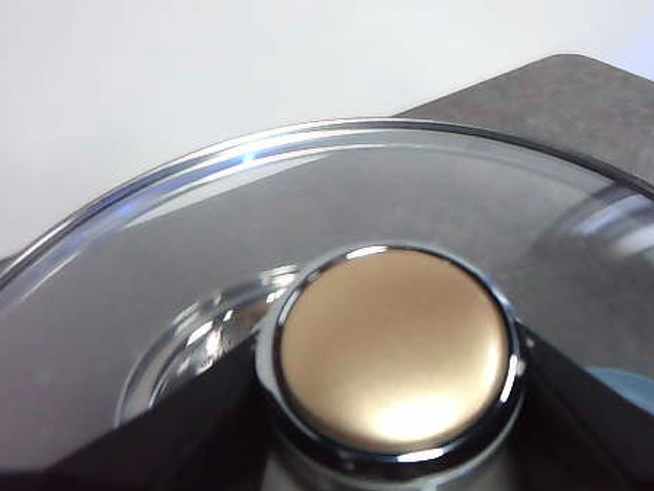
Depth reading at the lid located at (178, 299)? Answer: 19.9 cm
which of the surface at (442, 104) and the surface at (611, 238) does the camera see from farther away Answer: the surface at (442, 104)
Report the point-to-point distance between the lid located at (178, 299) and the surface at (206, 395). Answer: 10.0 cm
Am I right that the surface at (327, 133) is closer to the camera than the surface at (123, 80), or not? Answer: yes
For the log: distance between the surface at (327, 133) and the surface at (318, 315)? Answer: 10.9 cm
How far is the surface at (318, 315) from where the picture was taken? Answer: 10.2 cm
